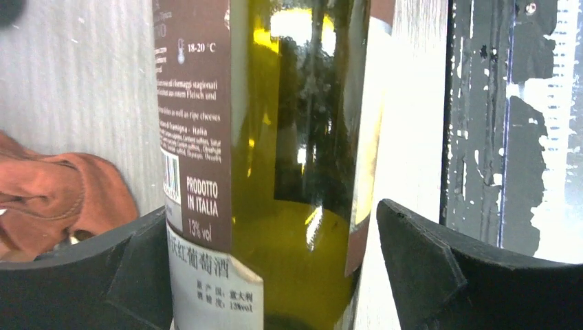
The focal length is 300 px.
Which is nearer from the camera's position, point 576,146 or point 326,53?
point 326,53

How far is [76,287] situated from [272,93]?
0.063 meters

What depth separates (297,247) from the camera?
0.264 ft

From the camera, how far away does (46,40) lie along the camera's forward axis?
29.4cm

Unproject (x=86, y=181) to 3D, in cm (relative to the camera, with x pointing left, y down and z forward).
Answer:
(19.4, 1.3, 27.8)

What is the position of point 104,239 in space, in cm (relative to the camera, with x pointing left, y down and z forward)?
(5.7, 2.2, 9.0)

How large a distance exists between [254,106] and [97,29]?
12.43 inches

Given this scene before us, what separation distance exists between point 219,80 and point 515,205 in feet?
1.189

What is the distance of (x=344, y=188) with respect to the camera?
0.273ft

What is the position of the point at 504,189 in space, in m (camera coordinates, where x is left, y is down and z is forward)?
(-0.229, 0.024, 0.315)

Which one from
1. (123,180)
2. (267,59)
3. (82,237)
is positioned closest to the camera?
(267,59)

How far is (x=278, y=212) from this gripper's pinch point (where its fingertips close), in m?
0.072

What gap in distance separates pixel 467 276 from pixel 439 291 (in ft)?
0.053

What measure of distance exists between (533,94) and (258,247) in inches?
14.27

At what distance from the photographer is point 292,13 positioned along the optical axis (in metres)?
0.067

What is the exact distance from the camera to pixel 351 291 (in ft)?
0.317

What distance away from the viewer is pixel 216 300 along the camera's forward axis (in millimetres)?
84

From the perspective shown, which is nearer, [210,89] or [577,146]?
[210,89]

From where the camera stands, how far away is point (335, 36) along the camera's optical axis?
2.80 inches

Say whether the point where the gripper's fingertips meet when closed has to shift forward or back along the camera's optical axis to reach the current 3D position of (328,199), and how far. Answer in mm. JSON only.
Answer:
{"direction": "back", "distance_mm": 68}

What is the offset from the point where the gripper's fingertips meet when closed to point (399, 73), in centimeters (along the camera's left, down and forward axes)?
(-11.5, -11.4, 15.7)

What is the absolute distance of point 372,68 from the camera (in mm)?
80

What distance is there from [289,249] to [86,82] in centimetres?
32.0

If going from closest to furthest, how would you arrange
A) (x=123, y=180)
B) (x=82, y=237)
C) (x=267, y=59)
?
(x=267, y=59) < (x=82, y=237) < (x=123, y=180)

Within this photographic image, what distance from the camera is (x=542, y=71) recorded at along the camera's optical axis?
306mm

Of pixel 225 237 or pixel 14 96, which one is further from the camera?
pixel 14 96

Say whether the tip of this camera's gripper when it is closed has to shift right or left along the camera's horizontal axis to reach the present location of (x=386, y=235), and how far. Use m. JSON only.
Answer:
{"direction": "right", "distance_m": 0.045}
